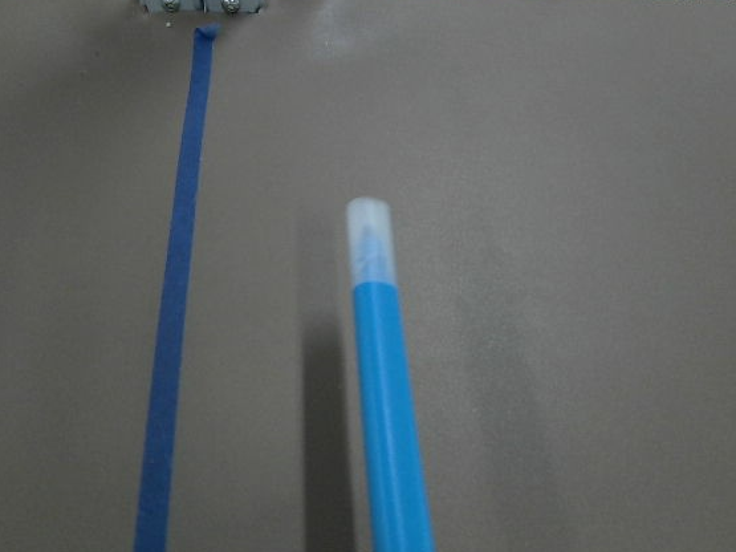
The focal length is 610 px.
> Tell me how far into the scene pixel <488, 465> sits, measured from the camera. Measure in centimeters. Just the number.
21.8
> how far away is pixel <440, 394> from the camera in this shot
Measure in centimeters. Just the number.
23.1
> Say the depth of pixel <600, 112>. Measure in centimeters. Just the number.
32.5
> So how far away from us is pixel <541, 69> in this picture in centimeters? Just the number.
34.1
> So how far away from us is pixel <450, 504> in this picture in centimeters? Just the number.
20.9
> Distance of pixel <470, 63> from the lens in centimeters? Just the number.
34.1
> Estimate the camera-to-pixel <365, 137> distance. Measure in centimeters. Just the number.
30.3
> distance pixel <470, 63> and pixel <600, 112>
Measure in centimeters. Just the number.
7.5
